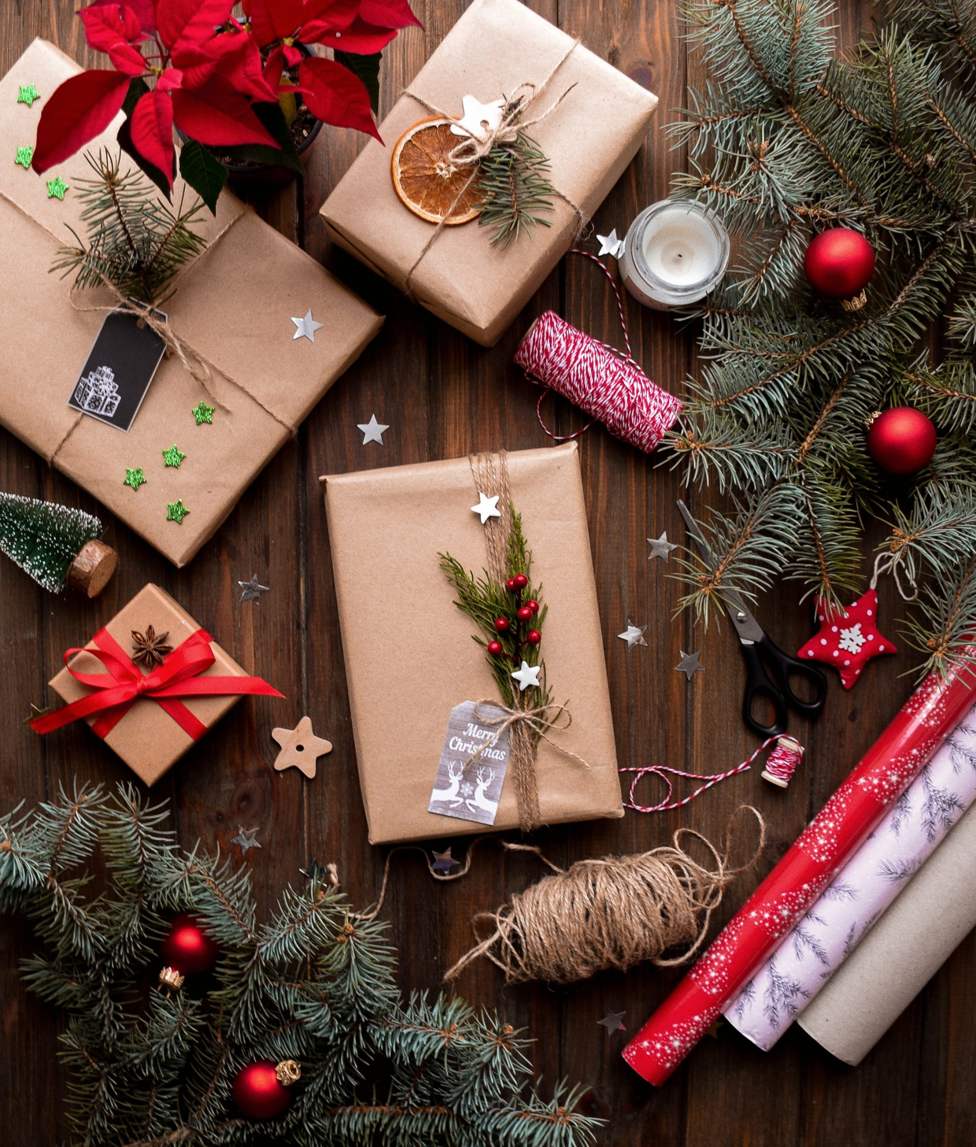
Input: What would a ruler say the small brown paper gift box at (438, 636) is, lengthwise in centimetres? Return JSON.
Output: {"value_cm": 23.7}
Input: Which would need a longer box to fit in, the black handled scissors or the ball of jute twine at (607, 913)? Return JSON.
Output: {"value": "ball of jute twine"}
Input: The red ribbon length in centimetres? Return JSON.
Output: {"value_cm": 16.0}
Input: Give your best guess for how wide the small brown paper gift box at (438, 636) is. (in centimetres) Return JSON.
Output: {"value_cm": 16.3}
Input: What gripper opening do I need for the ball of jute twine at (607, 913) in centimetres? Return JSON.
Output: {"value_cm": 7.3}
